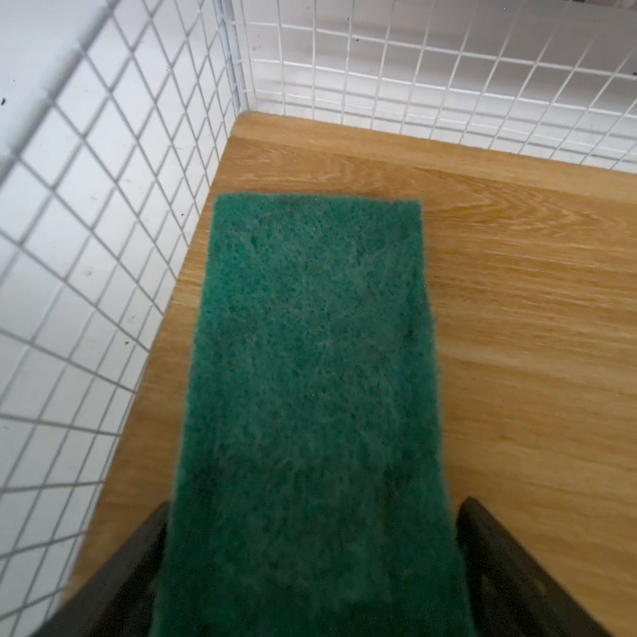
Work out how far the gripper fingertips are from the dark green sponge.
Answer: 0.015 metres
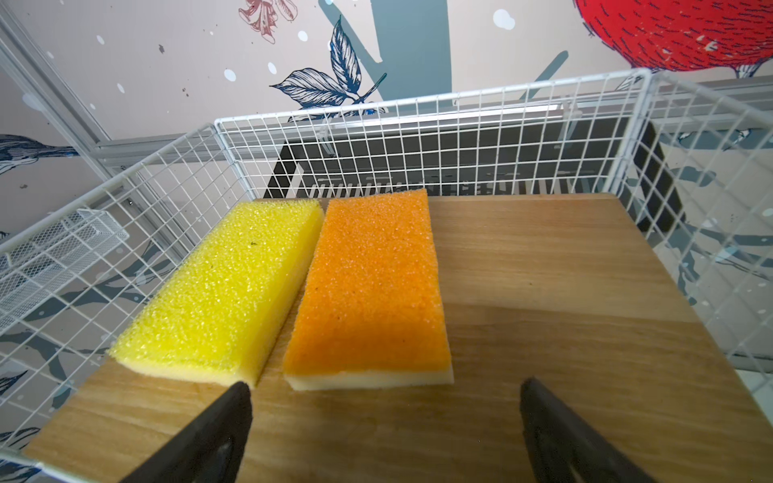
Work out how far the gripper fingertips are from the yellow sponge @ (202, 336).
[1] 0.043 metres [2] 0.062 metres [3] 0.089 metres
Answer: [3] 0.089 metres
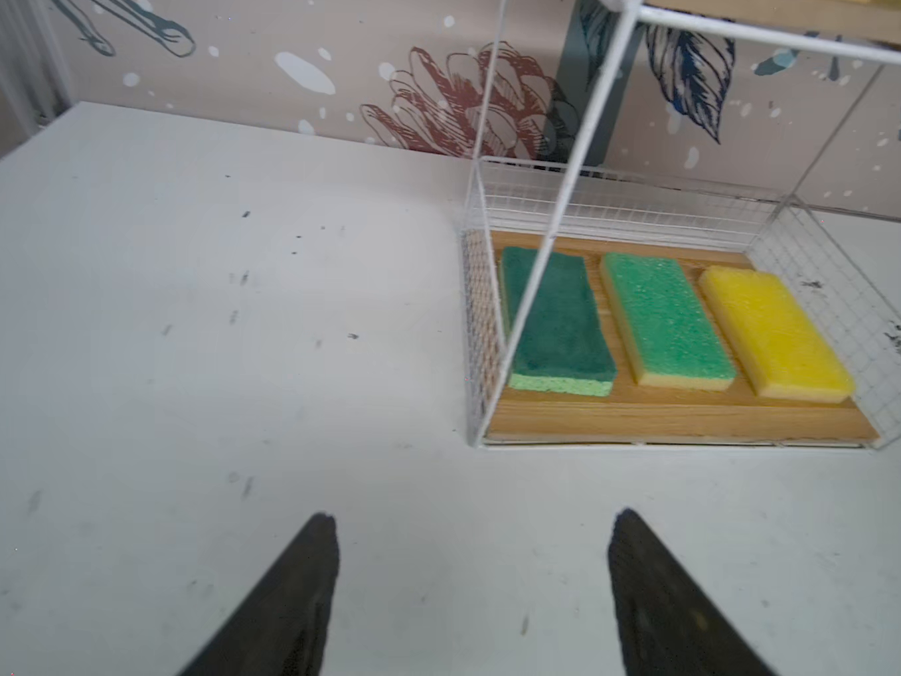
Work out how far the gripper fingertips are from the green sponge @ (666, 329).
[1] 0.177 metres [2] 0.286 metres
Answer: [2] 0.286 metres
